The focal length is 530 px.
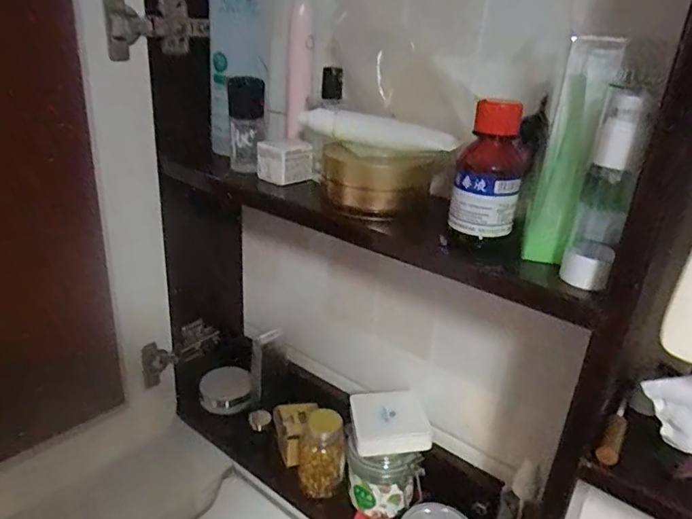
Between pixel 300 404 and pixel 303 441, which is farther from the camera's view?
pixel 300 404

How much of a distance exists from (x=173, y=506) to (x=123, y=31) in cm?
64.6

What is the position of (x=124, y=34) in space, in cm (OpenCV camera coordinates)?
(-21.7, -22.1, 52.1)

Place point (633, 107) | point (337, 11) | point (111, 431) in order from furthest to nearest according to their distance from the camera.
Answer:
point (111, 431) > point (337, 11) > point (633, 107)

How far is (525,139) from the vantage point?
404 millimetres

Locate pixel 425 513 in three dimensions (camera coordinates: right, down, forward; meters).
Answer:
(0.080, 0.256, 0.536)

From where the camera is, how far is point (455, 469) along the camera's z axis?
0.541m

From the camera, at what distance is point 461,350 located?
0.523 m

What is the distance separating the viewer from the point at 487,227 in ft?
1.220

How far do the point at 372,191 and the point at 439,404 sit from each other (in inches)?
10.18

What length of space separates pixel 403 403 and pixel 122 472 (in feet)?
1.197

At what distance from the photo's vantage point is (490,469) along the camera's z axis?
0.550 m

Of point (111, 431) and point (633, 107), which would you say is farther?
point (111, 431)

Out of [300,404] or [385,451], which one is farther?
[300,404]

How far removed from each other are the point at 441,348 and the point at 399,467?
0.410ft

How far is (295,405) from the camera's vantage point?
0.648 meters

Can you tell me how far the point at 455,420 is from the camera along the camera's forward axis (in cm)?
55.9

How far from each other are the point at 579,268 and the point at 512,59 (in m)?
0.178

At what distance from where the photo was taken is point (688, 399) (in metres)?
0.318

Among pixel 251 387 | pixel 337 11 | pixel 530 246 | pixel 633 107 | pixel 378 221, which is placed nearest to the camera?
pixel 633 107

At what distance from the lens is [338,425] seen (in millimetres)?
561

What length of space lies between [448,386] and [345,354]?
6.43 inches

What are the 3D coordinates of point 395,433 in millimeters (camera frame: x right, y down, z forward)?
(49, 171, 523)
